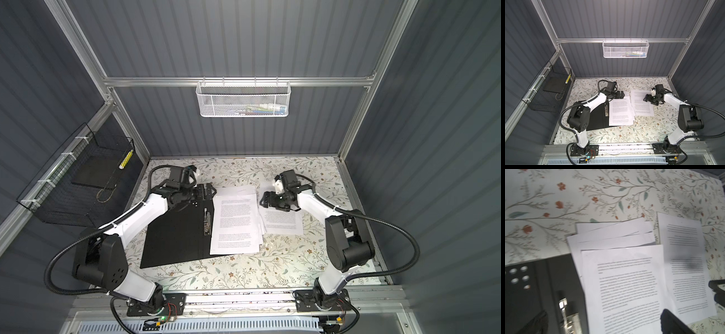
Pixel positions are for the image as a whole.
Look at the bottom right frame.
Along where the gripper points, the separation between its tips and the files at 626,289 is 13 centimeters.
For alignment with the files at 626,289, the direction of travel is right.
